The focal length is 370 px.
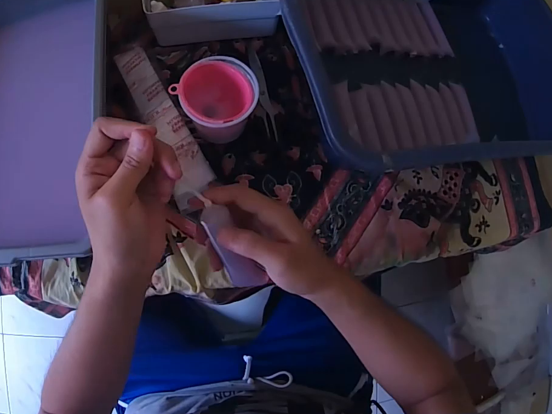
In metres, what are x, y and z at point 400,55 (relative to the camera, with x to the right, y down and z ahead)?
(0.210, -0.229, 0.532)

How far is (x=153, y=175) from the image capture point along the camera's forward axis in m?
0.258

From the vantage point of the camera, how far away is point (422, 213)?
1.592ft

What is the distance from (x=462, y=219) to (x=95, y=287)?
0.479 metres

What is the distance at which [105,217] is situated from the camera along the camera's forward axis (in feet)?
0.775

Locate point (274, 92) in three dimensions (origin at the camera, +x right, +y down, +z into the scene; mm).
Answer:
(1, -156, 496)

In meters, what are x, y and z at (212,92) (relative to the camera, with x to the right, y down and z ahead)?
(-0.071, -0.134, 0.417)

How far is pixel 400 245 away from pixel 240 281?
227mm

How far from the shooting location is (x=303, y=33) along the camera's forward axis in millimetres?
360

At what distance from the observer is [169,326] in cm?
61.6

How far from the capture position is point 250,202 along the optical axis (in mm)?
310

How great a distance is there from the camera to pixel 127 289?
0.894 ft

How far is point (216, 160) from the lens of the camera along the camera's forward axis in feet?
1.534

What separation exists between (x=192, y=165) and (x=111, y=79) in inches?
6.90

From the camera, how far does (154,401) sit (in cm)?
47.5
